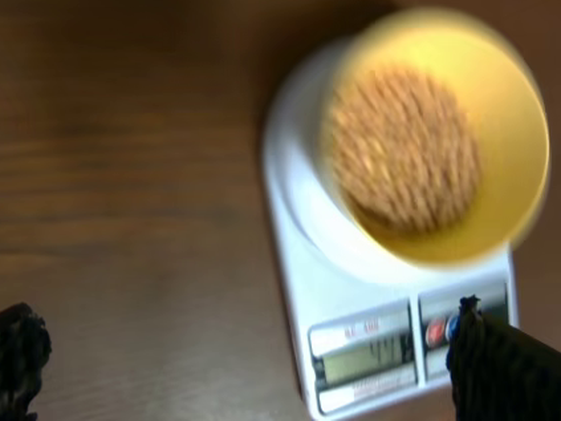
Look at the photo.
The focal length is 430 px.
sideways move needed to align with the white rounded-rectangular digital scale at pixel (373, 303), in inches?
Right by 2.9 in.
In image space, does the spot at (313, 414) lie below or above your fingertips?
Below.
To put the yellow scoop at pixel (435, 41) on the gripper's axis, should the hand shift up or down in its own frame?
Up.
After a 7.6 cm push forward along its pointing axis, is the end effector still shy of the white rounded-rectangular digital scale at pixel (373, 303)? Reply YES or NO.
YES.
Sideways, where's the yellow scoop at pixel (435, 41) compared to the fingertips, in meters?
Right by 0.094 m.
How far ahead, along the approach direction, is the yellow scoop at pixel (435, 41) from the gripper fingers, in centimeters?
About 15.5 cm.
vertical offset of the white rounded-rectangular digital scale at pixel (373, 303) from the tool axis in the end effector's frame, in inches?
Down by 4.3 in.
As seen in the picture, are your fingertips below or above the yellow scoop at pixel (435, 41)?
Below.
